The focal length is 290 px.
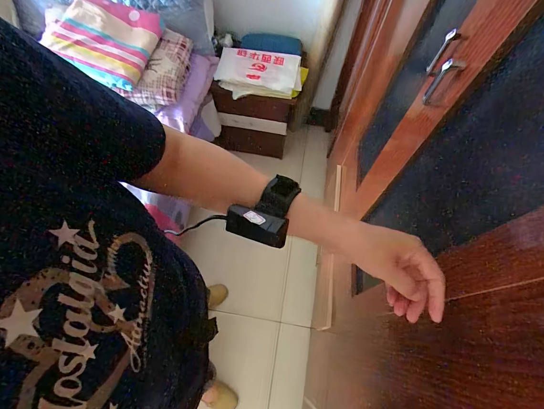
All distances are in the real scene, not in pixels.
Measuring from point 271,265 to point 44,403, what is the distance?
1.166 meters

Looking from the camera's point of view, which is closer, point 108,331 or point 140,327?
point 108,331

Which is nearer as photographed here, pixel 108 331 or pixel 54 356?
pixel 54 356

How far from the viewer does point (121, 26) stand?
94.6cm

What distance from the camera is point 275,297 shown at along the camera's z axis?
1.335 metres

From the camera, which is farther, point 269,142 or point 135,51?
point 269,142

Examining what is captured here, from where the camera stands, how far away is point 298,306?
131.2 centimetres

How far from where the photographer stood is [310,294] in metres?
1.296

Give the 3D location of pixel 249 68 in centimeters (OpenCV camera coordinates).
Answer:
(-8.8, -53.8, 116.7)

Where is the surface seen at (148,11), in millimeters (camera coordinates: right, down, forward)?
(-422, -660, 1007)

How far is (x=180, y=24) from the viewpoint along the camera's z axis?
1.050 m

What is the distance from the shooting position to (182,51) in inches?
40.30

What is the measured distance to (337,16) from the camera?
4.276ft

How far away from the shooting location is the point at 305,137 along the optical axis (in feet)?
4.980

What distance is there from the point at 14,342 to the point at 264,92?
3.751 feet

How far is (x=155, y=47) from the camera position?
97.4 cm

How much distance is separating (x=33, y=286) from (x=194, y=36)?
3.751ft

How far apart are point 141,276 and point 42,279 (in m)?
0.081

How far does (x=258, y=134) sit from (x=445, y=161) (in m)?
1.064

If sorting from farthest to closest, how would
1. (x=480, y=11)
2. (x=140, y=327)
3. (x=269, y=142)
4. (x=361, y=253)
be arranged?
(x=269, y=142) > (x=480, y=11) > (x=361, y=253) > (x=140, y=327)

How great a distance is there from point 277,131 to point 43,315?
1.328 metres

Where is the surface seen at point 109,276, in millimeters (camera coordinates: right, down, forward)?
(-129, 57, 234)

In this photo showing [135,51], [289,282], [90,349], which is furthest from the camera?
[289,282]
